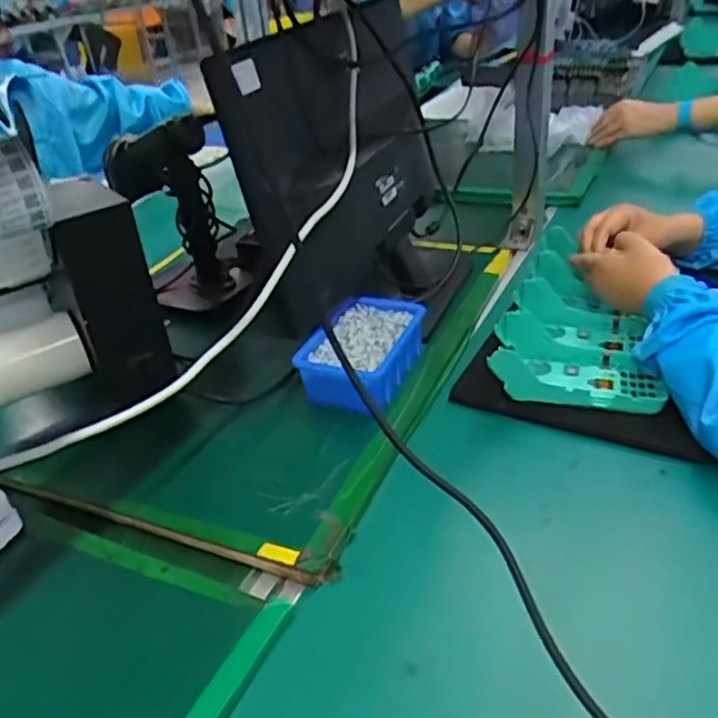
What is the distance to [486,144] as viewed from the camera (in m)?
1.408

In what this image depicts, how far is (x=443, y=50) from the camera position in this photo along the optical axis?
7.774 feet

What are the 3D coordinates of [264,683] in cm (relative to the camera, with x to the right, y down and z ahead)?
(-6.5, 22.1, 46.4)

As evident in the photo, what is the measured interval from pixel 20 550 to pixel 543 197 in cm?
87.6

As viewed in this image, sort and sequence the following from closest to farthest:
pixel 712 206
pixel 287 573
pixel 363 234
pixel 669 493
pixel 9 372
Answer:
pixel 287 573
pixel 669 493
pixel 9 372
pixel 363 234
pixel 712 206

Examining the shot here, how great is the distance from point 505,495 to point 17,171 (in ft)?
1.567

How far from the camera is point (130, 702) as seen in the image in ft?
1.558

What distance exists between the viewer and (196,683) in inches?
18.77

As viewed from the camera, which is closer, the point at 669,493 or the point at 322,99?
the point at 669,493

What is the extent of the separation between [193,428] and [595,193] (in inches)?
30.07

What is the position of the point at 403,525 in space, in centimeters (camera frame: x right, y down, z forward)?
(3.6, 13.4, 54.6)

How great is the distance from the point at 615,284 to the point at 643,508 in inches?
10.62

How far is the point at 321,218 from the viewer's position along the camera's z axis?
0.705 meters

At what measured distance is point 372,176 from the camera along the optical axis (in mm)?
761

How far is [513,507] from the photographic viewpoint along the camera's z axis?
1.965 ft

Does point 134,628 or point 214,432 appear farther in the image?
point 214,432

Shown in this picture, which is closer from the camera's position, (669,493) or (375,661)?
(375,661)

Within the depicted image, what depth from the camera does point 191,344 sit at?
91.4 cm

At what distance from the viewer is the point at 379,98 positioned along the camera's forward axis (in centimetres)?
83.5

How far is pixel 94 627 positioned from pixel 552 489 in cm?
39.2

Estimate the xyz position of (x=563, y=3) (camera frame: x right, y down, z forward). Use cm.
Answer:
(75.4, -131.5, 251.9)

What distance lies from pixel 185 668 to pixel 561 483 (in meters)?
0.346

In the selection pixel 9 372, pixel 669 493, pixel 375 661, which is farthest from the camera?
pixel 9 372
